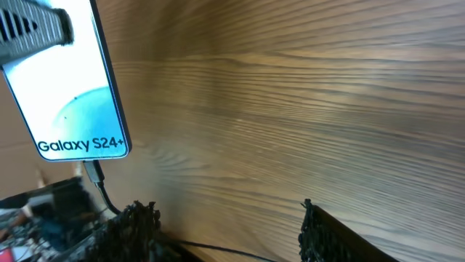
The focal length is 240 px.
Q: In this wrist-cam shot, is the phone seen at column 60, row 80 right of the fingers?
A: No
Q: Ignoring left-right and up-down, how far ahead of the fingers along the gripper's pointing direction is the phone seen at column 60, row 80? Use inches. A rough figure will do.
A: 4
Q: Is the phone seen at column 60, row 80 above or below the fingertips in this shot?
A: Above
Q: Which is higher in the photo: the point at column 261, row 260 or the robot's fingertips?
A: The robot's fingertips
